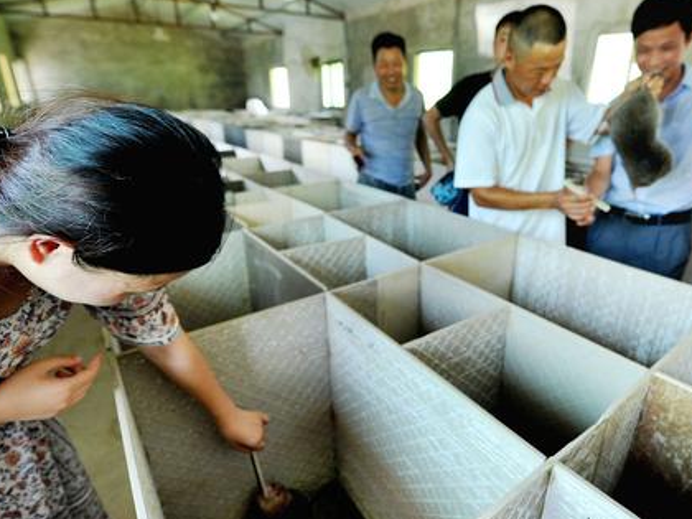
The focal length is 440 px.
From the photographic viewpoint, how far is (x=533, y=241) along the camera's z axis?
139 cm

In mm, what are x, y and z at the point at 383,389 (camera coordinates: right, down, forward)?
(89, 296, 974)

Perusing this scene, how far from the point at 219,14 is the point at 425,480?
12131 mm

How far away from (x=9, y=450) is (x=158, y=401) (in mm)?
246

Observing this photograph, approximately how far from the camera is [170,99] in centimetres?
1255

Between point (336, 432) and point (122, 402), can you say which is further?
point (336, 432)

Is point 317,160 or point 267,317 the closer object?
point 267,317

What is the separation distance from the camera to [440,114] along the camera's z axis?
8.89 ft

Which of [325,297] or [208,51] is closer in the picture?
[325,297]

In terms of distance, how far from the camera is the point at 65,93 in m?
0.69

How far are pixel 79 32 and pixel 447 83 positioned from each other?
950 centimetres

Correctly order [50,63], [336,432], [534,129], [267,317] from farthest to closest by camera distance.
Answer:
1. [50,63]
2. [534,129]
3. [336,432]
4. [267,317]

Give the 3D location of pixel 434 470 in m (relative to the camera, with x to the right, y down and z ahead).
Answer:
(0.18, 0.43, 0.86)

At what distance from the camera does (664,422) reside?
2.47 feet

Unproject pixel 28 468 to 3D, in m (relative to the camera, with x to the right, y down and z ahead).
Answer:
(-0.57, 0.39, 0.86)

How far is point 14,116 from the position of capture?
72 centimetres

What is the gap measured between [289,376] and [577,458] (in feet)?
2.40

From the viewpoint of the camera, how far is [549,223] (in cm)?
164

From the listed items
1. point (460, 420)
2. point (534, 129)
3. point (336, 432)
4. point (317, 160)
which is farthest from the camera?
point (317, 160)

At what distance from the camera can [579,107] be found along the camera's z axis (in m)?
1.52

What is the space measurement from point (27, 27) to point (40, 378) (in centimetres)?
1309

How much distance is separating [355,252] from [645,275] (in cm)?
93

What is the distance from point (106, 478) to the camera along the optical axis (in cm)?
188
